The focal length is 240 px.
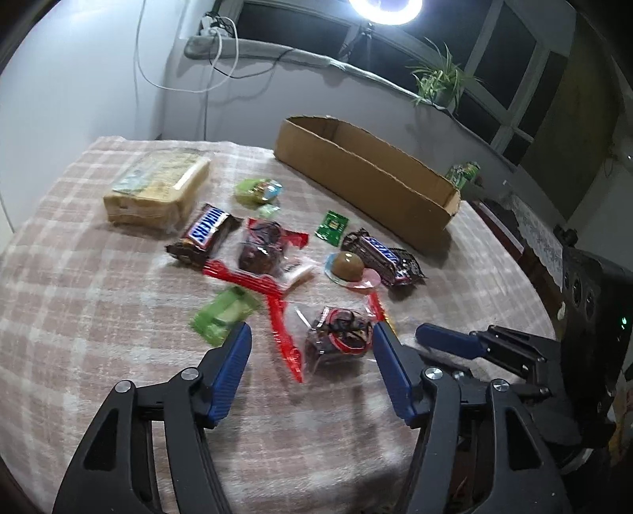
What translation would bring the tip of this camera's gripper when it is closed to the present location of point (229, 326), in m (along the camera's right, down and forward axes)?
(-0.051, 0.004, 0.011)

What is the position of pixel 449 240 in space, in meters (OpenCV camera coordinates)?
(0.211, -0.035, 0.332)

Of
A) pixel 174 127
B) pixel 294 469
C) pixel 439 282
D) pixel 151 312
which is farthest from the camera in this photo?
pixel 174 127

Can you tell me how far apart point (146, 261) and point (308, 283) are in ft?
0.420

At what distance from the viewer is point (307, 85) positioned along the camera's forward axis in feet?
1.897

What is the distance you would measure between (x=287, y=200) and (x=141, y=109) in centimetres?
49.9

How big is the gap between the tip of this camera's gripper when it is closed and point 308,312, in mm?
38

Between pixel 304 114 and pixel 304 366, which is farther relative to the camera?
pixel 304 114

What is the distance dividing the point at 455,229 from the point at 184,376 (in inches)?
17.16

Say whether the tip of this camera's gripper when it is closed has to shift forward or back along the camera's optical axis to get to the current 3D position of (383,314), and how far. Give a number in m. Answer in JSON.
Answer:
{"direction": "forward", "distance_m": 0.028}

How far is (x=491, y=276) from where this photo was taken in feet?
0.990

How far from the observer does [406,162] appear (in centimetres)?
37.2

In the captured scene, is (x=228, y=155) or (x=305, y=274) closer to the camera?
(x=305, y=274)

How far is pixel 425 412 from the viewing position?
2.42 inches

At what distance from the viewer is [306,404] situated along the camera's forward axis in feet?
0.407

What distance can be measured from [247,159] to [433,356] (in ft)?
1.039

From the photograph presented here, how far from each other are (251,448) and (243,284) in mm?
101

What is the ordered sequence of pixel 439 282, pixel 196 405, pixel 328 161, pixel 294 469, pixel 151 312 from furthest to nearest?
1. pixel 328 161
2. pixel 439 282
3. pixel 151 312
4. pixel 294 469
5. pixel 196 405

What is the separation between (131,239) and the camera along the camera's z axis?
0.160m

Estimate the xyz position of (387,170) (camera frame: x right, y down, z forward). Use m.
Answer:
(0.133, -0.165, 0.396)

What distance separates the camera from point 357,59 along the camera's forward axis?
22.38 inches

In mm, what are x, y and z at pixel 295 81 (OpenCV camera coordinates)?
(-47, -530, 563)

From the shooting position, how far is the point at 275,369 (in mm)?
134

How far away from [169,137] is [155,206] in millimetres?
657

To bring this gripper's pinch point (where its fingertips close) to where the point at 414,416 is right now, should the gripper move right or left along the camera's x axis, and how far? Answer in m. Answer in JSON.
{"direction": "right", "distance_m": 0.033}

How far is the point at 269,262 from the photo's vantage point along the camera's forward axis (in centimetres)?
16.1

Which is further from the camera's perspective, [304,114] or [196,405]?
[304,114]
